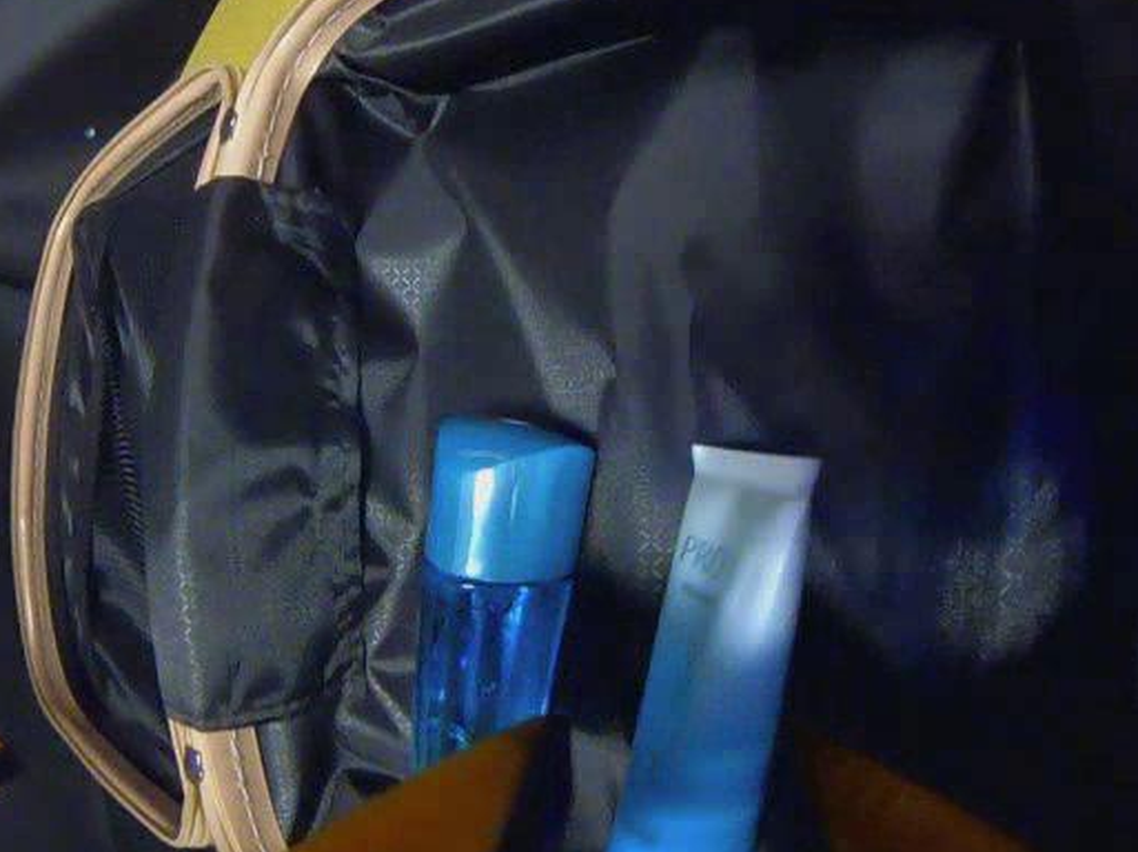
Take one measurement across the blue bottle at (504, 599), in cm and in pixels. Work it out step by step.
True span ≈ 3.3 cm
Edges: (423, 591), (569, 607)
Apparent span = √((569 - 423)² + (607 - 591)²) = 147 px
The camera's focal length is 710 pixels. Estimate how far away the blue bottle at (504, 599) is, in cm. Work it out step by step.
Distance = focal length · true span / apparent span = 710 · 3.3 / 147 = 15.9 cm
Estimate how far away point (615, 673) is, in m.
0.157
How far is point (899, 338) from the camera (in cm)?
13.6
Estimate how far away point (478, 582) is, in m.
0.147
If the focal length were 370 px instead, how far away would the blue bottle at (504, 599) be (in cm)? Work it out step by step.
Distance = focal length · true span / apparent span = 370 · 3.3 / 147 = 8.3 cm
